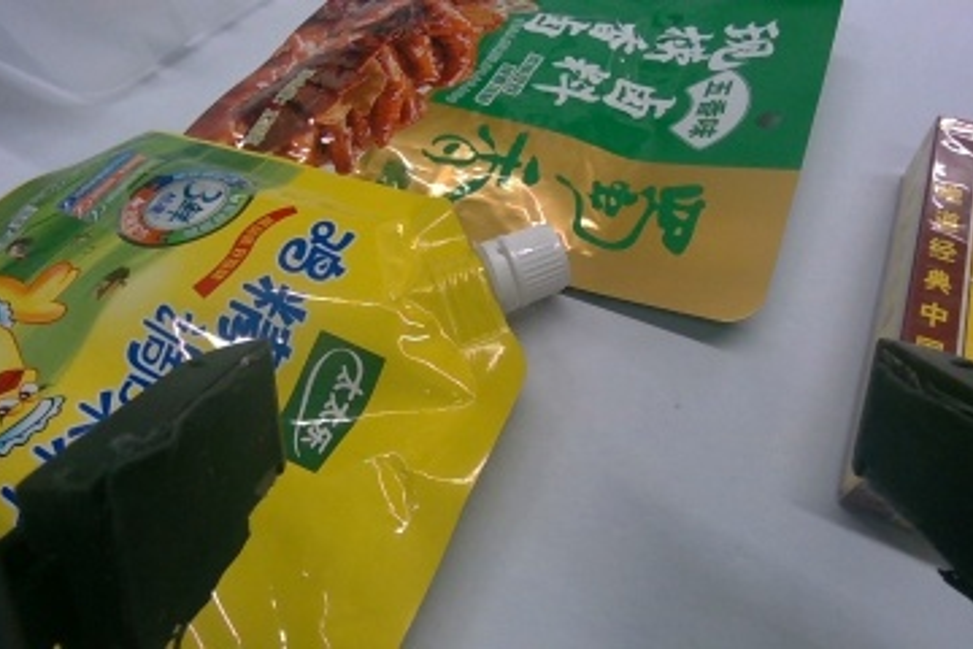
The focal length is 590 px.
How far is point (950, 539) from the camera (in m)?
0.072
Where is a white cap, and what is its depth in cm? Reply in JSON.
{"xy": [525, 255], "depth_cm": 15.9}
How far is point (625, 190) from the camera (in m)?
0.192
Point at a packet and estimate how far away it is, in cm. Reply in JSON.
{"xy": [606, 120], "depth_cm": 21.0}
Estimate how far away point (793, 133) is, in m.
0.186
